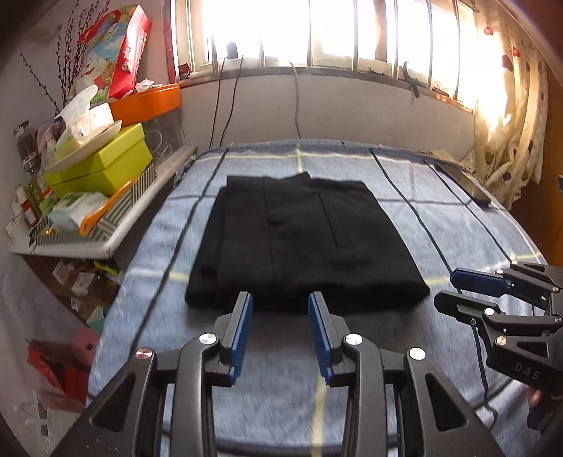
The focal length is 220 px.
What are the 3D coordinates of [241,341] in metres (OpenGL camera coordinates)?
(-0.015, -0.040, -0.081)

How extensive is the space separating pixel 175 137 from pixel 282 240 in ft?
1.87

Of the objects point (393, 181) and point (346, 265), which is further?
point (393, 181)

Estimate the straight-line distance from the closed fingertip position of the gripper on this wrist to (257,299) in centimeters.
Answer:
4.6

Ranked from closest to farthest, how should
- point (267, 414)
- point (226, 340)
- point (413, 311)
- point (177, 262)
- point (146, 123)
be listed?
point (226, 340)
point (267, 414)
point (413, 311)
point (177, 262)
point (146, 123)

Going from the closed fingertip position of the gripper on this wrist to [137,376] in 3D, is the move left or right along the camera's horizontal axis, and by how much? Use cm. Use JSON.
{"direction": "left", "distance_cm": 4.6}

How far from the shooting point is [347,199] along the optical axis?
0.27 metres

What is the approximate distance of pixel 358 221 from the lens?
22.9cm

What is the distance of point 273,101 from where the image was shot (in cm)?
54.3

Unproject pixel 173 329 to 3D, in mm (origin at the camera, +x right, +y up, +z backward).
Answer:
(-92, -76, -164)

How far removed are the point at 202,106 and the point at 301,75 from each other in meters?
0.31

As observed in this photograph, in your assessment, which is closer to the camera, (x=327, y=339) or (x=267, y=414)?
(x=327, y=339)

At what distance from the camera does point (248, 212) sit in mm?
243

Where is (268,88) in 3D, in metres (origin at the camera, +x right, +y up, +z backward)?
(-0.026, 0.448, -0.514)

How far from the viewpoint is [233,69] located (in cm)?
47.5

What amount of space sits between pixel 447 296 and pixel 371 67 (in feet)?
2.34

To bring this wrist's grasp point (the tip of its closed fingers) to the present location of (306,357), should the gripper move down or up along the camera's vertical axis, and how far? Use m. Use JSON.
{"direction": "down", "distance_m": 0.055}

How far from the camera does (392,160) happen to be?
1.332ft

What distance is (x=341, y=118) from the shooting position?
1.863ft

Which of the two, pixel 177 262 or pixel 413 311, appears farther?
pixel 177 262

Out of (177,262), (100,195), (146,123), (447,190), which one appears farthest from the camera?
(146,123)

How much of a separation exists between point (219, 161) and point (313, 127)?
13.54 inches

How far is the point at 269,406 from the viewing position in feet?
0.40

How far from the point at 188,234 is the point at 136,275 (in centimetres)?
8.3

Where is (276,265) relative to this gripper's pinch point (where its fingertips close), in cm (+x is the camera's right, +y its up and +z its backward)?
(-0.1, 1.5, -5.4)

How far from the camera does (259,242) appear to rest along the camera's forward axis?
0.681 feet

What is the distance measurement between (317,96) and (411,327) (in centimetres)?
62.6
